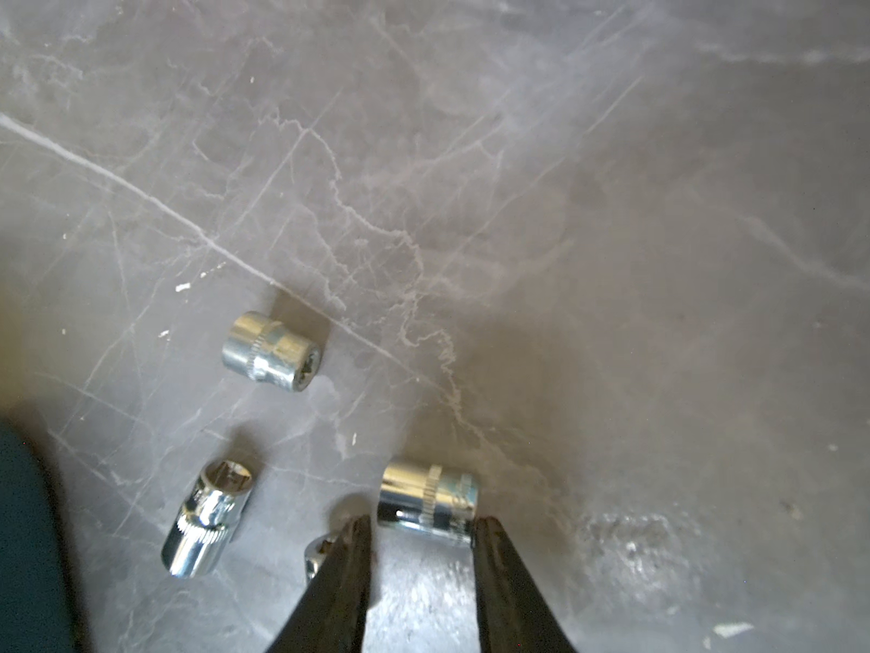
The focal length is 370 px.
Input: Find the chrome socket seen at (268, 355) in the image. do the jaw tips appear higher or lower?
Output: Lower.
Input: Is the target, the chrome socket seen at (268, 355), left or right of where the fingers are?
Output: Left.
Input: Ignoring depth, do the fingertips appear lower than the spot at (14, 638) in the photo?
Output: No.
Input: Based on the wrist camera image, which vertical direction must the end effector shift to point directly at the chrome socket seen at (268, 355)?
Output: Up.
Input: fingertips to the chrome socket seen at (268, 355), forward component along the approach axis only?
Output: 0.028 metres.
